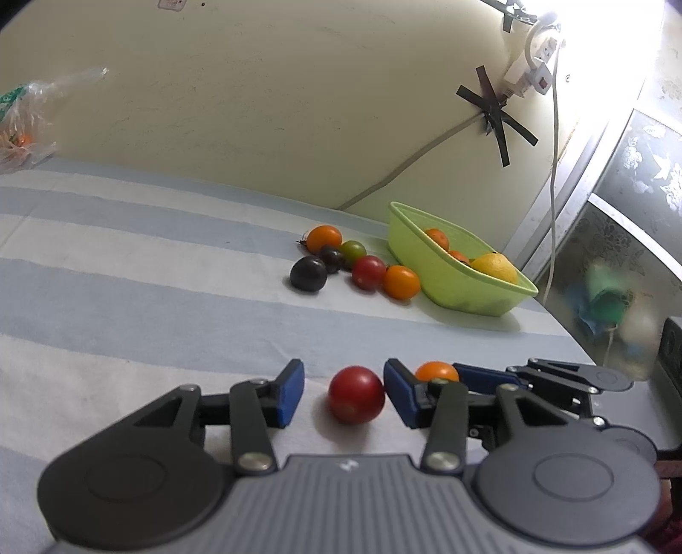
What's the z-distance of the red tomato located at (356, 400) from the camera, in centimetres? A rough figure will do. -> 14
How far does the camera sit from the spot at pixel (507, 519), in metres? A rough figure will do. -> 0.04
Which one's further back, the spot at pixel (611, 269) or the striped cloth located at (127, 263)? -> spot at pixel (611, 269)
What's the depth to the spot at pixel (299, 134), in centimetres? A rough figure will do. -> 39
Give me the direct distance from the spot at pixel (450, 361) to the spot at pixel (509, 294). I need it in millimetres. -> 137
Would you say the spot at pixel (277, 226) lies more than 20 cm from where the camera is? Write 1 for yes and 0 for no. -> 1
